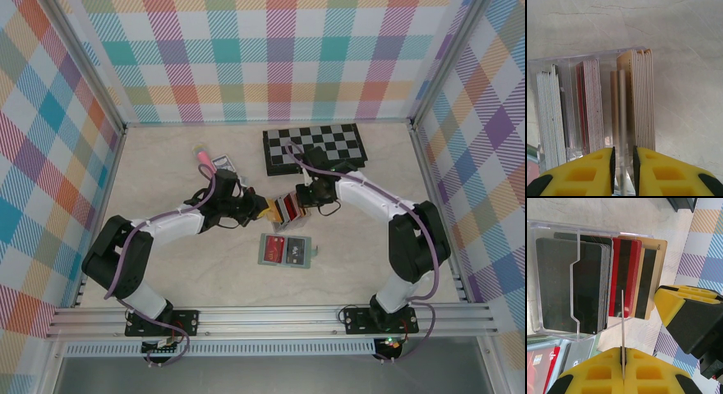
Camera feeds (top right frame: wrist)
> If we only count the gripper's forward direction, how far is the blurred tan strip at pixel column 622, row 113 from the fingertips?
2.4 cm.
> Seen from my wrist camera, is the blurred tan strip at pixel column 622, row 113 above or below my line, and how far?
Up 1.2 cm.
